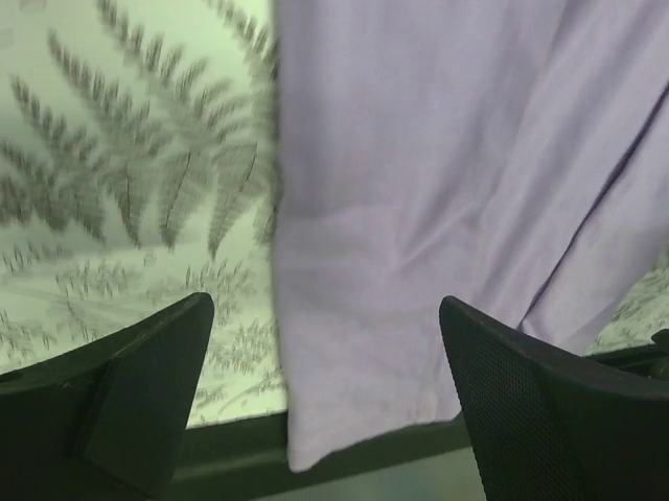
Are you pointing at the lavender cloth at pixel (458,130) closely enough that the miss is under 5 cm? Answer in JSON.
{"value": false}
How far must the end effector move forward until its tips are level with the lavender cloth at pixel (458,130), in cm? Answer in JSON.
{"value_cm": 7.5}
